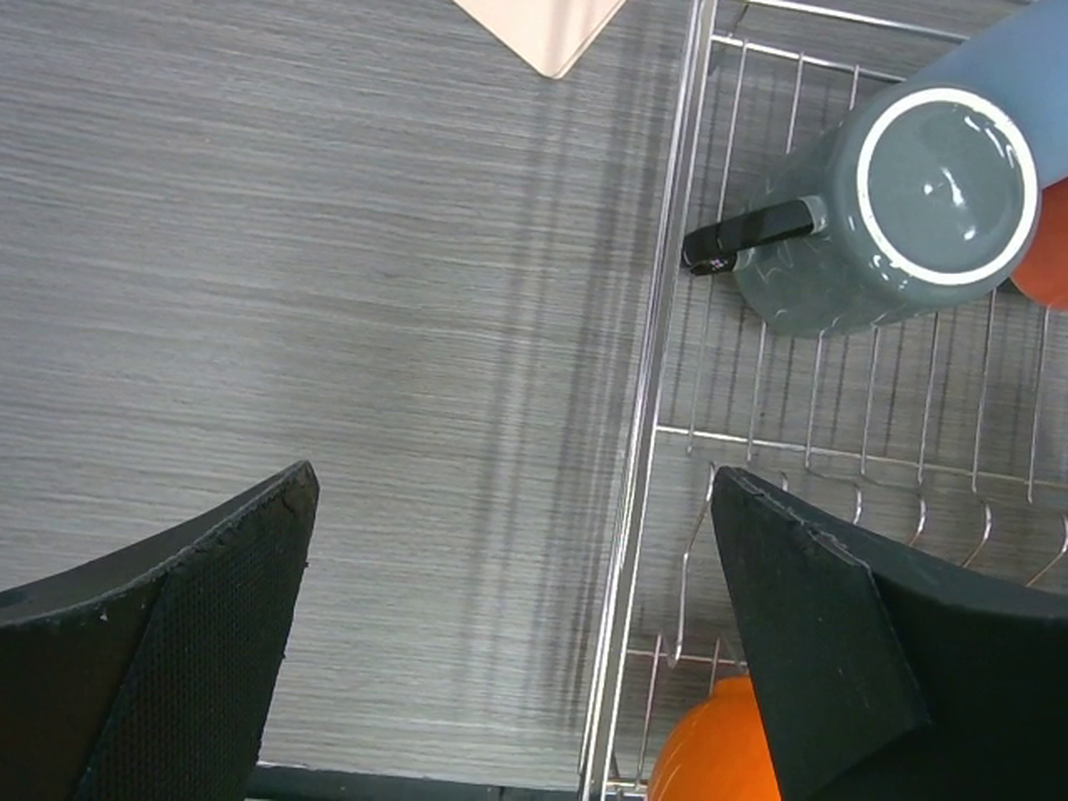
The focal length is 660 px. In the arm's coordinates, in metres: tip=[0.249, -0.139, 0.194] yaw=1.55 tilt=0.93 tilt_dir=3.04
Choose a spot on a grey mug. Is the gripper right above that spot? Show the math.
Grey mug: pixel (903, 216)
Going straight down, the gripper lands at: (486, 458)
Gap right in the picture ≈ 0.141 m
Gap up in the picture ≈ 0.088 m
Picture right, in the arm's axes = (cos(yaw), sin(yaw)) = (cos(1.55), sin(1.55)) = (0.021, 1.000)
Picture up, in the arm's axes = (-sin(yaw), cos(yaw)) = (-1.000, 0.021)
Move = gap right × picture right + gap up × picture up = 0.141 × (0.021, 1.000) + 0.088 × (-1.000, 0.021) = (-0.085, 0.143) m
New position = tip + move = (0.249, -0.139) + (-0.085, 0.143) = (0.164, 0.004) m
Length of the move = √((-0.085)² + 0.143²) = 0.166 m
Lined up (within 0.02 m)? 0.166 ≥ 0.02, so no
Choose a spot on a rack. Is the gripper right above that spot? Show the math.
Rack: pixel (921, 429)
Going straight down, the gripper lands at: (486, 458)
Gap right in the picture ≈ 0.233 m
Gap up in the picture ≈ 0.014 m
Picture right, in the arm's axes = (cos(yaw), sin(yaw)) = (cos(1.55), sin(1.55)) = (0.021, 1.000)
Picture up, in the arm's axes = (-sin(yaw), cos(yaw)) = (-1.000, 0.021)
Move = gap right × picture right + gap up × picture up = 0.233 × (0.021, 1.000) + 0.014 × (-1.000, 0.021) = (-0.009, 0.233) m
New position = tip + move = (0.249, -0.139) + (-0.009, 0.233) = (0.240, 0.094) m
Length of the move = √((-0.009)² + 0.233²) = 0.233 m
Lined up (within 0.02 m)? 0.233 ≥ 0.02, so no
